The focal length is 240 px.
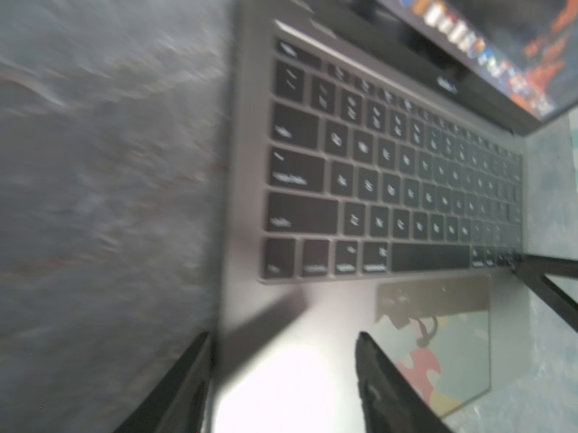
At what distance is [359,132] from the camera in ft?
0.436

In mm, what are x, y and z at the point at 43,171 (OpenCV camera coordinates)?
(-77, -13, 73)

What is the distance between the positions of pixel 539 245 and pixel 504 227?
0.105m

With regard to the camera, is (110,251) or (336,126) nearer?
(110,251)

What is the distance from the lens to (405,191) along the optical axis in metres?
0.152

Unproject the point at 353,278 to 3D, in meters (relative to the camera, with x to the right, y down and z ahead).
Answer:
(0.034, 0.031, 0.131)

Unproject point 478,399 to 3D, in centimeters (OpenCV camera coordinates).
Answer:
(14.8, 13.5, 19.8)

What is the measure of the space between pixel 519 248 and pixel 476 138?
12.2 centimetres

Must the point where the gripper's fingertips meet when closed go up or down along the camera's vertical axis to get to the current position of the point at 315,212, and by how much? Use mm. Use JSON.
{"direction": "up", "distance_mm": 50}

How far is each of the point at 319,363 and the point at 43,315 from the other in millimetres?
110

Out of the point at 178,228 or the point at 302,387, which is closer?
the point at 178,228

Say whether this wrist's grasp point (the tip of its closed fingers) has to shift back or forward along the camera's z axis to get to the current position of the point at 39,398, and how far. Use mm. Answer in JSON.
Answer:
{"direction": "back", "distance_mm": 25}

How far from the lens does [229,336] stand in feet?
0.330

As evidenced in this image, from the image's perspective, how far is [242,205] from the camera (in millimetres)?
103

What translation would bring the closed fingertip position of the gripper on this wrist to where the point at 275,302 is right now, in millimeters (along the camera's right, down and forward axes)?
(-3, -12, 14)

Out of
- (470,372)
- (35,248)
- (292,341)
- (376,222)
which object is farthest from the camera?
(470,372)

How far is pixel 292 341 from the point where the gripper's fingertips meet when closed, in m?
0.020

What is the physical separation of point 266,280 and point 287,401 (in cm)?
5.4

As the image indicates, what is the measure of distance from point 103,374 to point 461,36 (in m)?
0.227

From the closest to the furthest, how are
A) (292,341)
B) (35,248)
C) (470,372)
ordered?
(35,248) → (292,341) → (470,372)

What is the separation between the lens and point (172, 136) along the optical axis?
92 millimetres

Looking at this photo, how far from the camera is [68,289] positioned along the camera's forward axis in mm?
76

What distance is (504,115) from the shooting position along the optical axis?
0.704 feet

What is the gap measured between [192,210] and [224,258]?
2.3 cm

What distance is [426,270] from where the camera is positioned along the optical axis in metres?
0.163

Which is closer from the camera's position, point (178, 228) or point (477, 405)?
point (178, 228)

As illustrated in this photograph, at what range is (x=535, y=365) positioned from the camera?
0.869 ft
